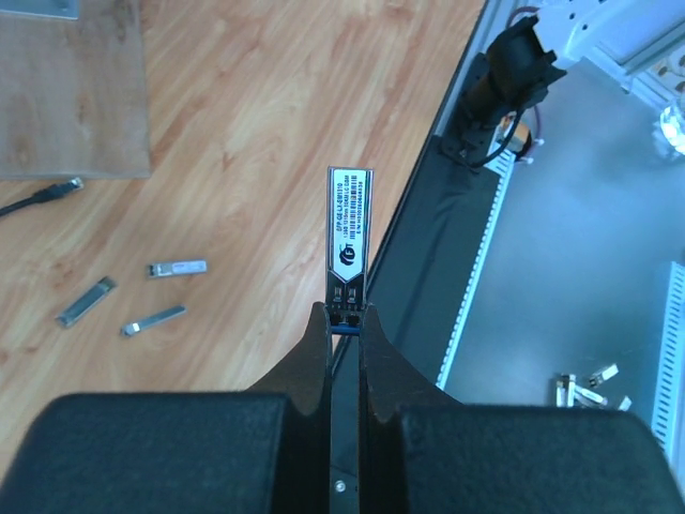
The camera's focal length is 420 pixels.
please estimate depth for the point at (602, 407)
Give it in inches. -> Depth: 21.8 in.
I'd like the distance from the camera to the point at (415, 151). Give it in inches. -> I'd estimate 22.1 in.
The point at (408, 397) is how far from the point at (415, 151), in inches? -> Estimated: 20.5 in.
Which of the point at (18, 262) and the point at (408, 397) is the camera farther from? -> The more distant is the point at (18, 262).
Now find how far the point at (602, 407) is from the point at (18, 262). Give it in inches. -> About 27.3 in, straight-line.
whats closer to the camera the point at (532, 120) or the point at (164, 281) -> The point at (164, 281) is closer to the camera.
